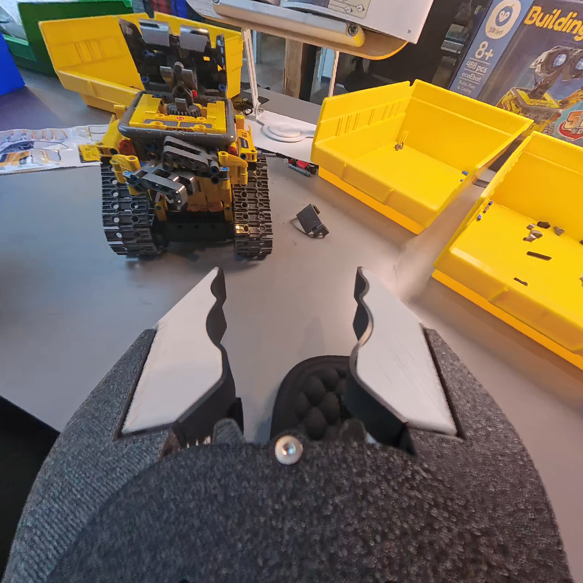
- Depth to the spot at pixel (x=468, y=6), please. Report lengths in m.
- approximately 1.186 meters
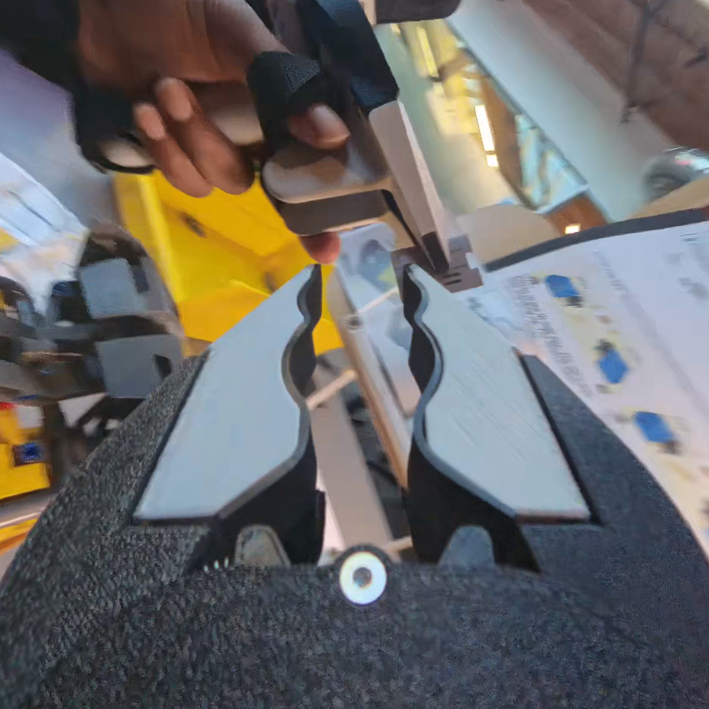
- Depth to the spot at pixel (x=683, y=122), please. Report lengths in m.
- approximately 3.398 meters
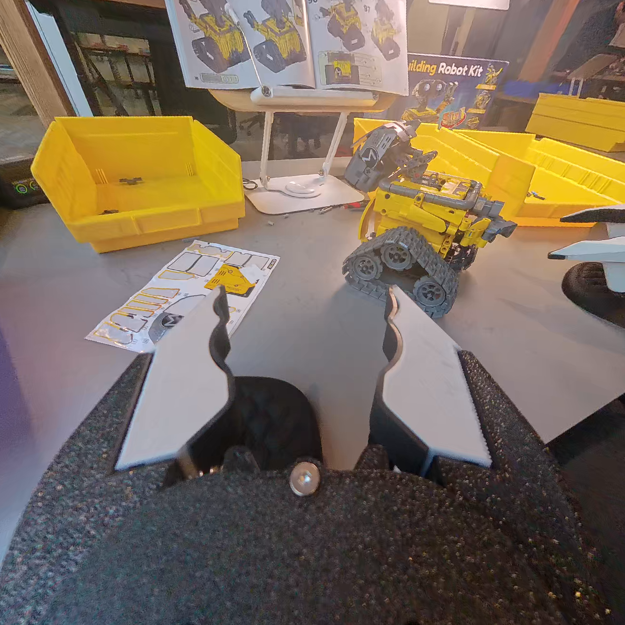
- Depth to the spot at pixel (x=433, y=300), please. Report lengths in m.
- approximately 0.288 meters
